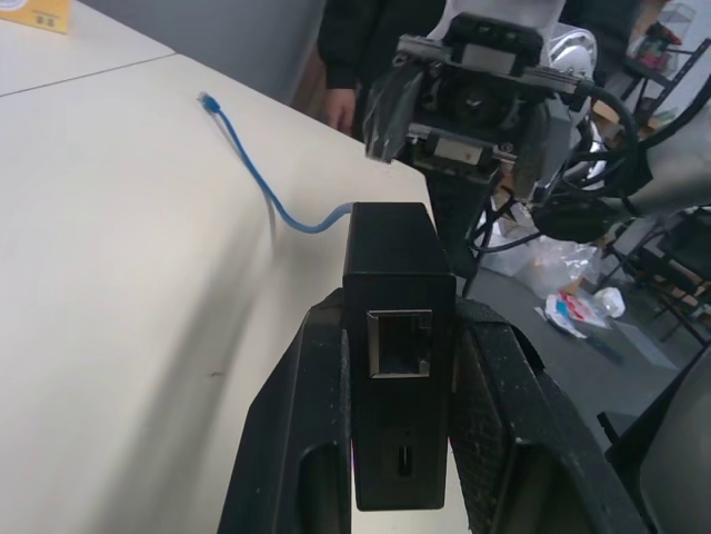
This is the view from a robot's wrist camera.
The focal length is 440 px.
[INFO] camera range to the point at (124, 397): 187 mm
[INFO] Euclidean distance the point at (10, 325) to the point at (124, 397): 60 mm
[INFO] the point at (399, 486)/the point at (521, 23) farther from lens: The point at (521, 23)
